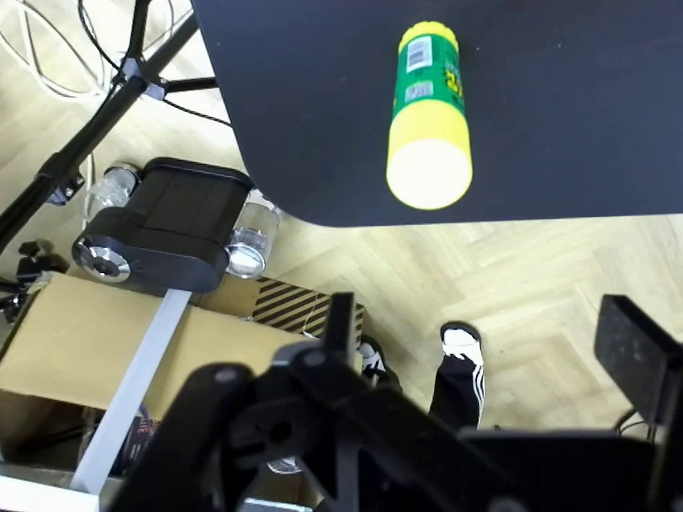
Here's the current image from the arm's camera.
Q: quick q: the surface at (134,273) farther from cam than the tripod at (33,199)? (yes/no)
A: Yes.
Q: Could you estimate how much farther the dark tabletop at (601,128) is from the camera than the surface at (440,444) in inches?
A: My estimate is 7.8 inches.
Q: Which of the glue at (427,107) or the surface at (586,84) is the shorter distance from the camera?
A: The glue at (427,107) is closer.
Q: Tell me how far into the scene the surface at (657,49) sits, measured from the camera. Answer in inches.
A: It's about 9.8 inches away.
